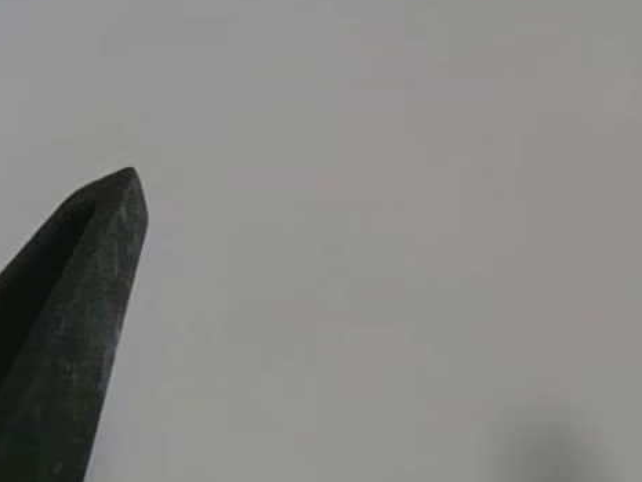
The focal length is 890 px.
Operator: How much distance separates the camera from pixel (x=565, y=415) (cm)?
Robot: approximately 19.4 centimeters
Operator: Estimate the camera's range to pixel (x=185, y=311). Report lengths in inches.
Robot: approximately 9.6 inches
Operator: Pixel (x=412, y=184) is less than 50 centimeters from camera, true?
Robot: yes
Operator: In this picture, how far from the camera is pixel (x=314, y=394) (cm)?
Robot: approximately 21.4 centimeters
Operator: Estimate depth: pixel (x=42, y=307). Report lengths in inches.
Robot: approximately 3.8 inches
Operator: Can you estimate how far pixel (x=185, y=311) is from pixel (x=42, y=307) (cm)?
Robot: approximately 14.6 centimeters
